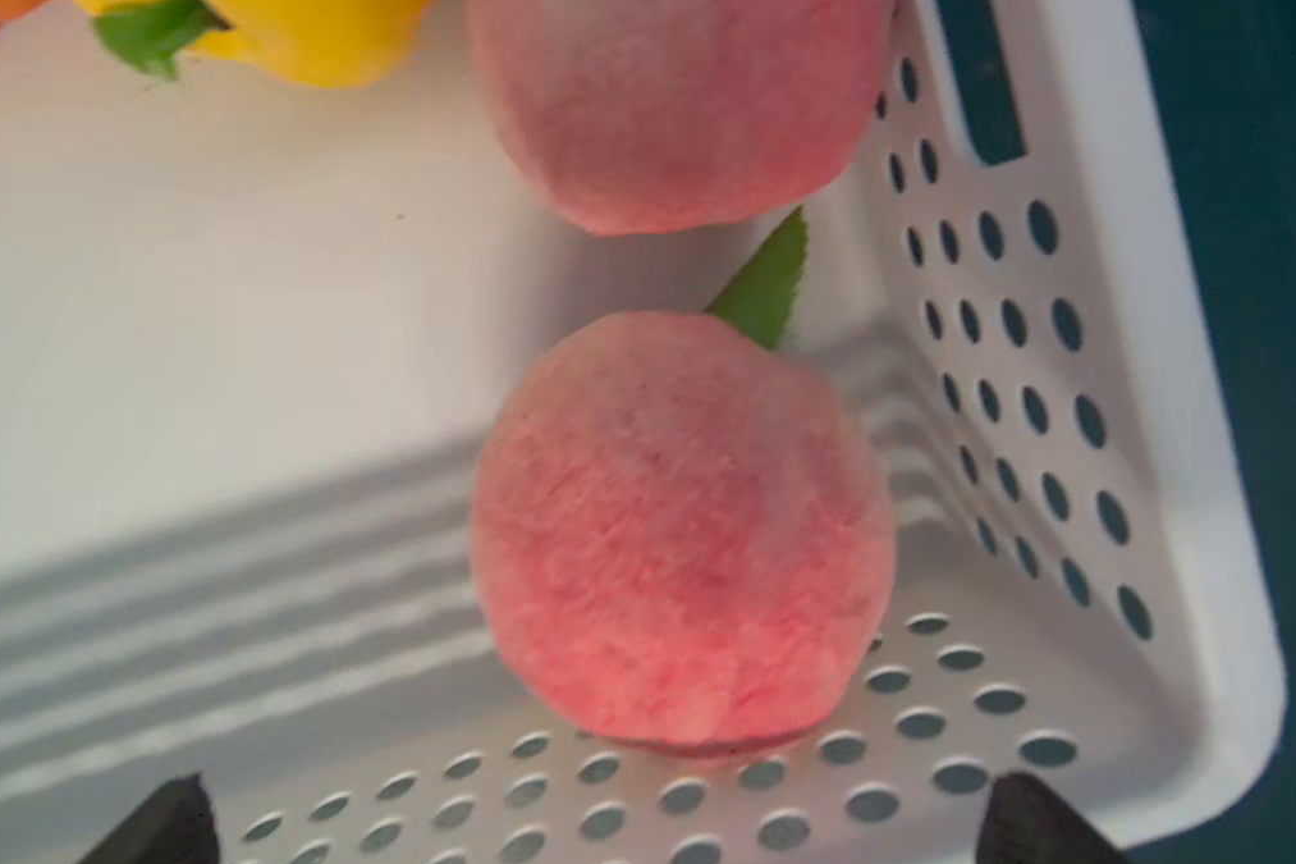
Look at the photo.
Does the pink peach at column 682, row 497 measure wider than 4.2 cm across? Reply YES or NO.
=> YES.
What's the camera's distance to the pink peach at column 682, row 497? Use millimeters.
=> 136 mm.
